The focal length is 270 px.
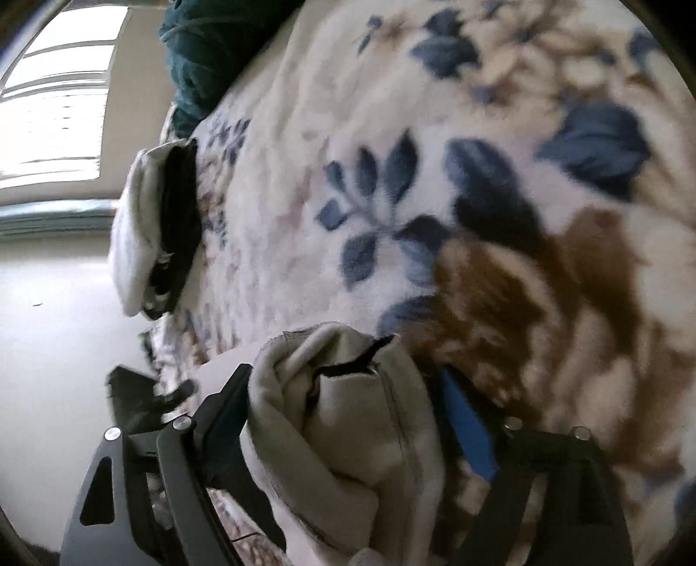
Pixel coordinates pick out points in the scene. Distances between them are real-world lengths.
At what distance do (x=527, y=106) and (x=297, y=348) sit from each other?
0.130 metres

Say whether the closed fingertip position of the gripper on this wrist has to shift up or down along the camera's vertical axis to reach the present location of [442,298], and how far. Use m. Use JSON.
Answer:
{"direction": "up", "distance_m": 0.035}

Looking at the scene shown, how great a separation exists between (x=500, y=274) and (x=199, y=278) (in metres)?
0.346

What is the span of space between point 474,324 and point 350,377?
4.8 centimetres

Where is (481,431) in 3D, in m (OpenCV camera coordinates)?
(0.041, 0.042, 0.067)

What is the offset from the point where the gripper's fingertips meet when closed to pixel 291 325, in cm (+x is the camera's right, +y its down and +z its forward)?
(-3.6, -1.7, 3.4)

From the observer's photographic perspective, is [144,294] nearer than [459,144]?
No

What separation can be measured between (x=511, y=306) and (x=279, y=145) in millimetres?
180

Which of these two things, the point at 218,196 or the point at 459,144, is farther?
the point at 218,196

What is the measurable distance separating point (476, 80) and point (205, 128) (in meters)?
0.431

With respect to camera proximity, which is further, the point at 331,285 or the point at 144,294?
the point at 144,294

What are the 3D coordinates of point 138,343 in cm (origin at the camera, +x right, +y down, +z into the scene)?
(-178.7, 41.6, 174.4)

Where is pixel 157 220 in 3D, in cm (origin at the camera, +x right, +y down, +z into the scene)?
(-28.3, -11.1, 31.3)

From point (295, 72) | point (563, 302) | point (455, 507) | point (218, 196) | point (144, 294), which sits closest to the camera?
point (563, 302)

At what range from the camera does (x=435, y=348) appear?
0.099m

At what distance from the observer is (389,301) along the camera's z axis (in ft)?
0.373

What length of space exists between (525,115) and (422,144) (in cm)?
4.7

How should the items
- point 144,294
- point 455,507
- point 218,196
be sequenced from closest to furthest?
point 455,507 → point 218,196 → point 144,294

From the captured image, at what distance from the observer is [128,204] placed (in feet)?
0.992

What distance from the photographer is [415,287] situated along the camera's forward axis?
104mm

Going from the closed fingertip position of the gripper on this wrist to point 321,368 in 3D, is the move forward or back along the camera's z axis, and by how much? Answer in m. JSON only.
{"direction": "back", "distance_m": 0.032}

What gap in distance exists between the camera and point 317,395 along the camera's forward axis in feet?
0.314

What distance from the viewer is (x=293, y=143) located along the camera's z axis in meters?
0.158

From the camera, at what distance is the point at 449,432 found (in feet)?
0.309

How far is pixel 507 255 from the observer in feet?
0.256

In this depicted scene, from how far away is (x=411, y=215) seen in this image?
10.4cm

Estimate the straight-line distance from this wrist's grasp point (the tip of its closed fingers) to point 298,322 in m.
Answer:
0.047
